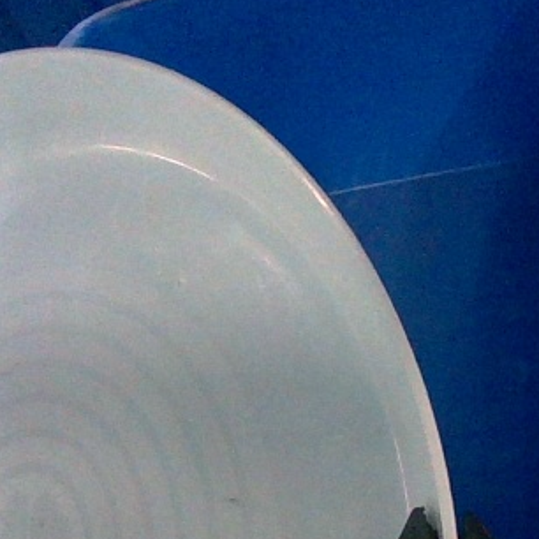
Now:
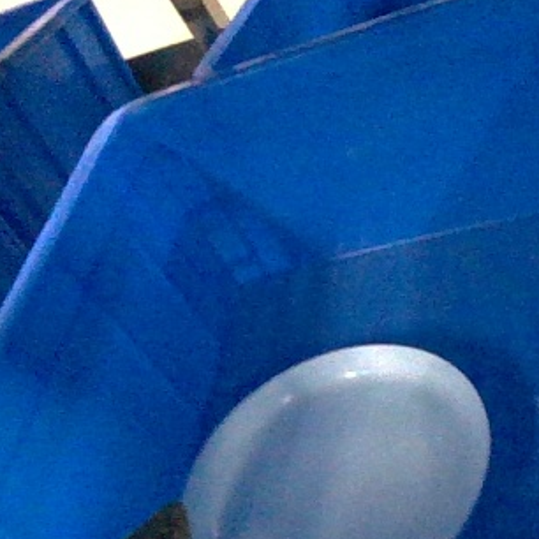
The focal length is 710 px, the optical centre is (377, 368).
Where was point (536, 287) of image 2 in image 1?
[529, 238]
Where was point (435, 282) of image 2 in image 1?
[424, 226]
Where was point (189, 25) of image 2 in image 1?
out of view
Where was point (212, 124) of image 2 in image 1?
[188, 37]
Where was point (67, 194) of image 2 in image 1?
hidden
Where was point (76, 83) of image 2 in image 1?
out of view
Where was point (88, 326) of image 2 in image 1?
hidden
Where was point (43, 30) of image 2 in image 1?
out of view
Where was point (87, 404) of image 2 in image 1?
hidden
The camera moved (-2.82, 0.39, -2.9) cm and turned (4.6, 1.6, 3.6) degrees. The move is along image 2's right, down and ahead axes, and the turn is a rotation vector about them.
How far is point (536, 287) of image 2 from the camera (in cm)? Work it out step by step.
Same point in image 1: (529, 238)
Lens distortion: small
Without the rotation = (529, 238) rotated by (-4.6, -1.6, -3.6) degrees = (500, 288)
Parallax in x = 500 − 536 = -36 px
Pixels from centre = 500 − 377 = 123 px
Depth = (focal length × move right − pixels from centre × move ahead) ÷ parallax = (710 × (-2.82) − 123 × (-2.9)) ÷ (-36) = (-2002.2 − (-356.7)) ÷ (-36) = -1645.5 ÷ (-36) = 45.7 cm
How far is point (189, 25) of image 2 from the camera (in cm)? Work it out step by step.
Same point in image 1: out of view, so can't triangulate
Depth ≈ 85.0 cm
